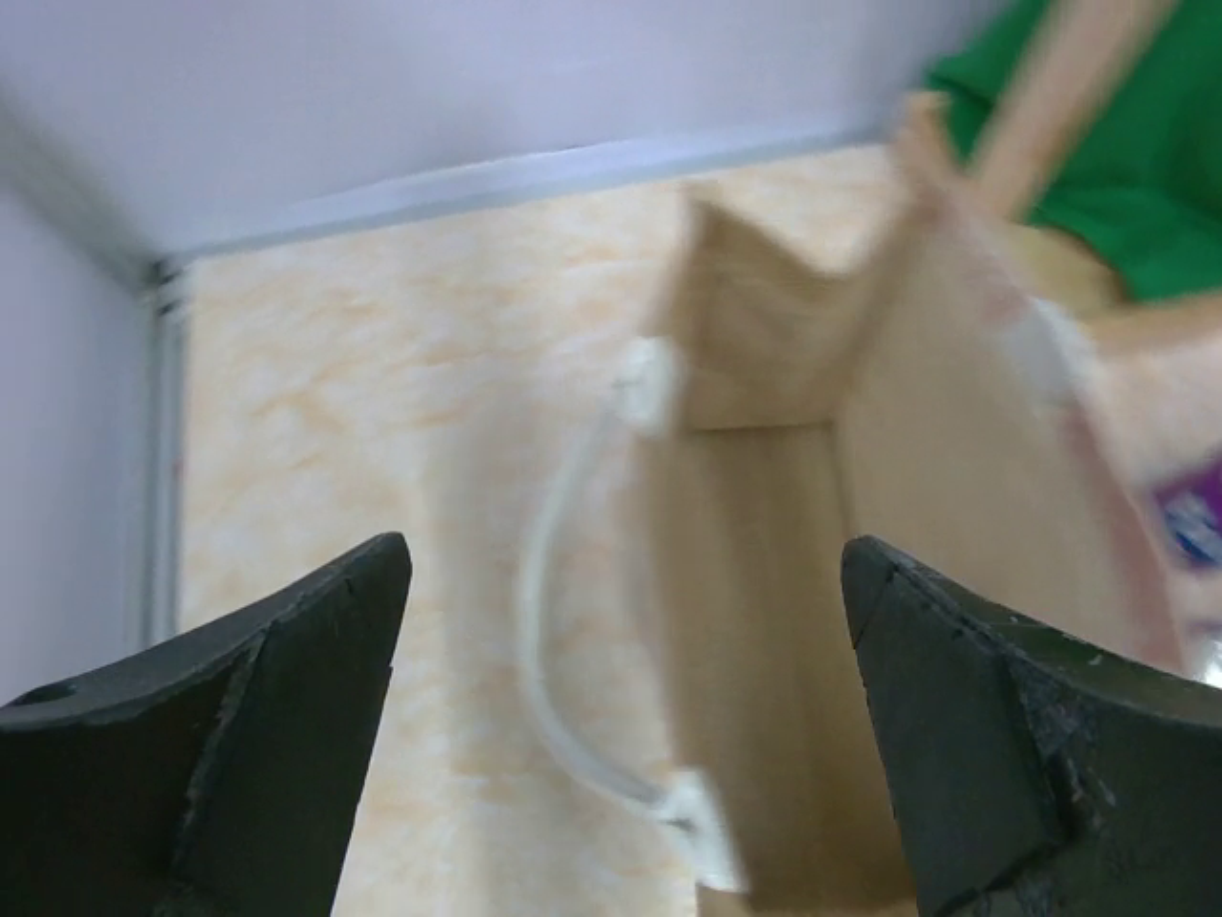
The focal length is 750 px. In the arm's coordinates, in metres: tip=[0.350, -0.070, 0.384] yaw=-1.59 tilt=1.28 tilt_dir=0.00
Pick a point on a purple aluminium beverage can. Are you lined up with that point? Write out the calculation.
Purple aluminium beverage can: at (1190, 501)
Spot straight below the gripper: (659, 713)
Offset right in the image: about 0.311 m
Offset up in the image: about 0.108 m
Image right, in the arm's axes = (cos(yaw), sin(yaw)) = (cos(-1.59), sin(-1.59)) = (-0.019, -1.000)
Image up, in the arm's axes = (-sin(yaw), cos(yaw)) = (1.000, -0.019)
Move = offset right * image right + offset up * image up = 0.311 * (-0.019, -1.000) + 0.108 * (1.000, -0.019) = (0.102, -0.313) m
Goal = tip + move = (0.350, -0.070) + (0.102, -0.313) = (0.452, -0.383) m
Distance to move = sqrt(0.102^2 + (-0.313)^2) = 0.329 m
Lined up (within 0.02 m)? 0.329 >= 0.02, so no
